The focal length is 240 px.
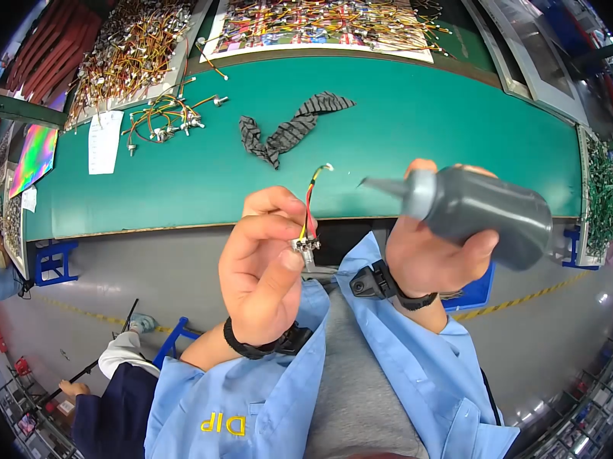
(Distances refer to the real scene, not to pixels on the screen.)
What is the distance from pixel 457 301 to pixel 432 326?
28.36 inches

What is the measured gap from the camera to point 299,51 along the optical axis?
0.343 metres

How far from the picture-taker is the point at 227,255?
0.552 ft

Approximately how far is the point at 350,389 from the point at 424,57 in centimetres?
56.5

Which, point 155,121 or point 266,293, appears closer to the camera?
point 266,293

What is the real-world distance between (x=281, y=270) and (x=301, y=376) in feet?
0.383

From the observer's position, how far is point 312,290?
1.161 feet

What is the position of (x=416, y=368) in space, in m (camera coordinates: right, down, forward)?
(0.122, 0.155, 0.209)

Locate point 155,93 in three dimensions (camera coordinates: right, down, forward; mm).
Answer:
(-295, -269, 332)

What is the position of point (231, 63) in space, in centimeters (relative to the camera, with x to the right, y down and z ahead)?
(-14.3, -31.5, 34.7)

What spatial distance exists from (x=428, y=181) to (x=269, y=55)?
400mm

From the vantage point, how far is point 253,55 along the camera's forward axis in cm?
34.5

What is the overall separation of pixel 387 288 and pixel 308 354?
0.108 metres

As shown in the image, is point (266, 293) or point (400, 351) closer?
point (266, 293)

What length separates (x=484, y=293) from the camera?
814 mm

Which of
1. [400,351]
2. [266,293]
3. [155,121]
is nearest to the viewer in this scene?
[266,293]

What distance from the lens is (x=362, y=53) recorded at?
0.340 m

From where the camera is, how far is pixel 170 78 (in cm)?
33.4

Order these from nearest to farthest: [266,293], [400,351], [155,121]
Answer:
[266,293]
[400,351]
[155,121]

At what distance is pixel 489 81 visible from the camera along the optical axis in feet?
1.109

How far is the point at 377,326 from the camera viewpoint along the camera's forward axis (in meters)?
0.265

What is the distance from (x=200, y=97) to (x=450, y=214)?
1.437 feet
